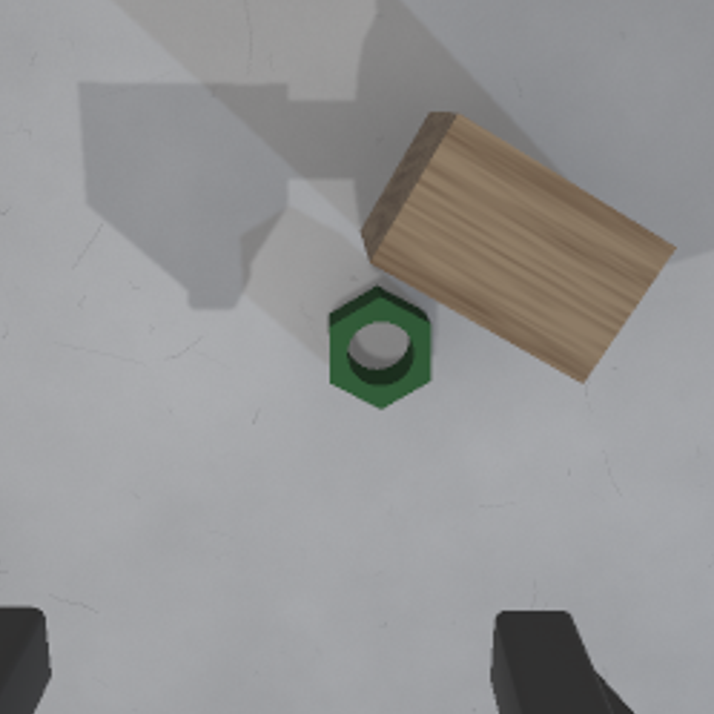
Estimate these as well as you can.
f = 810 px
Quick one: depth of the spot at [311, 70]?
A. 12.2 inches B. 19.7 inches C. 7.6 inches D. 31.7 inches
C.
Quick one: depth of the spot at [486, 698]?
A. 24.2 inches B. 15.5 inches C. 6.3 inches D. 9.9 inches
D.
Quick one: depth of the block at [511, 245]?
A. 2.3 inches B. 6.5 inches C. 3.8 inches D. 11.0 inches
B.
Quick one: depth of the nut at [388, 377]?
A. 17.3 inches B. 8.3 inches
B.
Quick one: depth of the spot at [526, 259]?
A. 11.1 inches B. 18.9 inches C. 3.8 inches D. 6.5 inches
D.
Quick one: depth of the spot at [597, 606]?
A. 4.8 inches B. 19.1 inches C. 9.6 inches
C.
